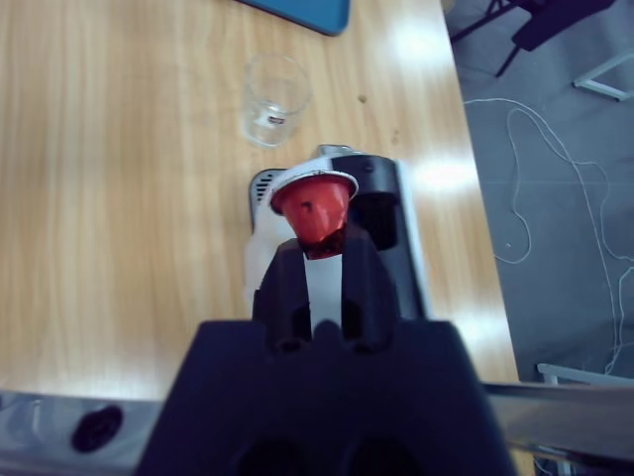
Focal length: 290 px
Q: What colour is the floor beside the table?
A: The floor is grey.
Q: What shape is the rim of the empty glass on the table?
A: The rim of the glass is round.
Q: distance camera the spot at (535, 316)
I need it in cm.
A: 160.9 cm
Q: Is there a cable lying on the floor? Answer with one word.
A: Yes
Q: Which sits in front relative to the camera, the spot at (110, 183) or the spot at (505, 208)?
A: the spot at (110, 183)
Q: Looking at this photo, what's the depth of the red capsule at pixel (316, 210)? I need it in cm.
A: 10.9 cm
